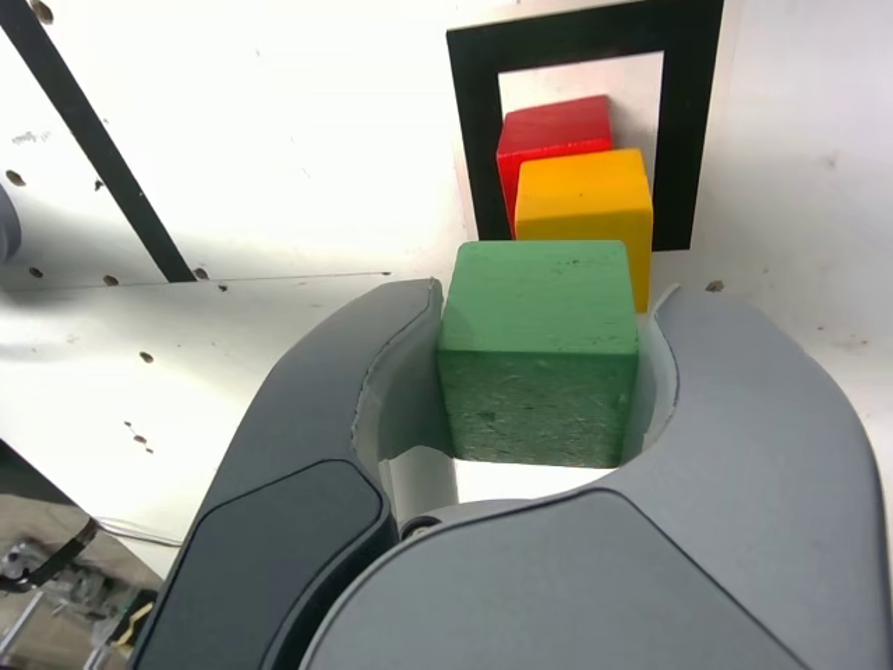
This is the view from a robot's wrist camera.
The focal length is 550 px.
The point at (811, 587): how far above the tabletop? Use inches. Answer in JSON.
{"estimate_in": 7.9}
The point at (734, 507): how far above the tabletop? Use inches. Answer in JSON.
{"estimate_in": 7.5}
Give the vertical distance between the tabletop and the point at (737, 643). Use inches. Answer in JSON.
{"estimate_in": 8.1}
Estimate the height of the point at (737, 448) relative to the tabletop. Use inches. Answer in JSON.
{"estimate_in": 7.2}
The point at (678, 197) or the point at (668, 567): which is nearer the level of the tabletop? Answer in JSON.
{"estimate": "point at (678, 197)"}
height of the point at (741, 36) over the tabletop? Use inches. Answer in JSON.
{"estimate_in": 0.0}
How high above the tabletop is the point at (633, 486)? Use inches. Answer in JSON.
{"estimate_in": 7.5}
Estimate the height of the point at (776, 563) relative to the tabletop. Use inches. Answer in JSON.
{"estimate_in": 7.8}
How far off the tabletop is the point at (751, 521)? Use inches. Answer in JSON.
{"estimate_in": 7.6}
